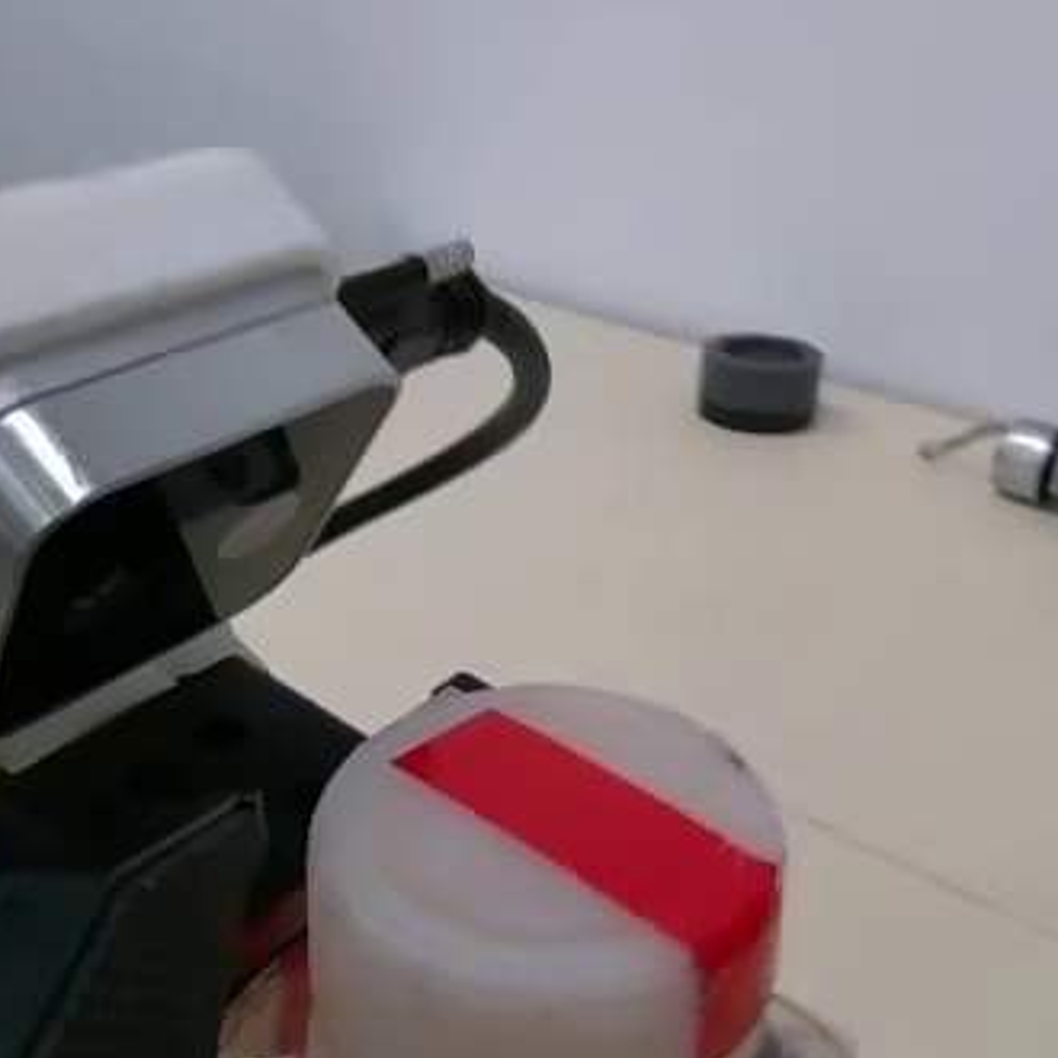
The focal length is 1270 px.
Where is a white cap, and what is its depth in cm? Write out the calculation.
Pixel: (546, 864)
Opposite edges: (312, 931), (774, 931)
Apparent size = 774 - 312 = 462 px
True size: about 4.0 cm
Depth = focal length * true size / apparent size = 1270 * 4.0 / 462 = 11.0 cm
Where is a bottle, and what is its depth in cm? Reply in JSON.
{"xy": [530, 1049], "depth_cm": 10.0}
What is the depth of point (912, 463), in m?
0.635
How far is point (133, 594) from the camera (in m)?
0.130
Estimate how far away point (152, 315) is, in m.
0.113
